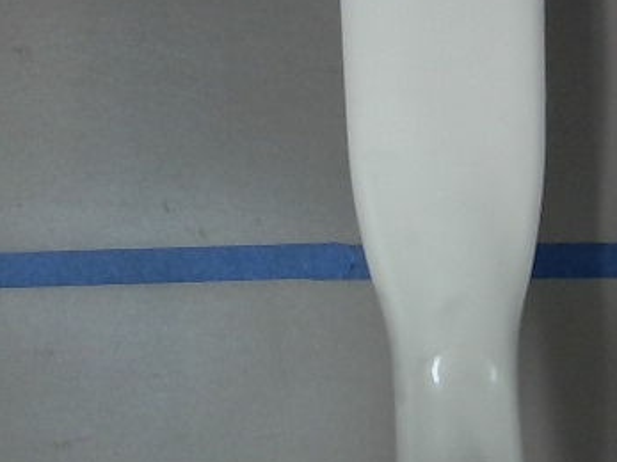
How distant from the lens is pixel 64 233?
237 mm

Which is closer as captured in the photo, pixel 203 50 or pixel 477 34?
pixel 477 34

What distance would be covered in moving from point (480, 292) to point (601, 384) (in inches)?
3.61

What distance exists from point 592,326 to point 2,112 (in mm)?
172

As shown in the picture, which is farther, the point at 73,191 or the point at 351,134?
the point at 73,191

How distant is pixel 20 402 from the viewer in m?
0.246

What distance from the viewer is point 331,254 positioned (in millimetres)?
230

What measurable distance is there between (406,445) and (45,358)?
128 millimetres

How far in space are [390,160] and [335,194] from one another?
0.067 meters

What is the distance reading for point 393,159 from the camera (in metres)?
0.162

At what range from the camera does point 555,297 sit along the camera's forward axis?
226 millimetres

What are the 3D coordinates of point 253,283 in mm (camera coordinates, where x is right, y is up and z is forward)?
(-15, -15, 234)

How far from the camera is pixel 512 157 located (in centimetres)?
16.0

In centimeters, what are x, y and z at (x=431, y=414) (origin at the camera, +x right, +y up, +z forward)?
(2.3, -3.5, 15.4)

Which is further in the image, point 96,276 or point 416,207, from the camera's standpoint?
point 96,276

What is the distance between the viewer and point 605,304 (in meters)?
0.225

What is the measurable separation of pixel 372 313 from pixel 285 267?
0.091ft

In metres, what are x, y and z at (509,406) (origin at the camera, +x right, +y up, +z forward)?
(0.038, -0.034, 0.155)

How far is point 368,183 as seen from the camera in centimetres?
16.5

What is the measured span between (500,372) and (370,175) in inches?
1.82

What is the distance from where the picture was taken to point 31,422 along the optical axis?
0.808 ft
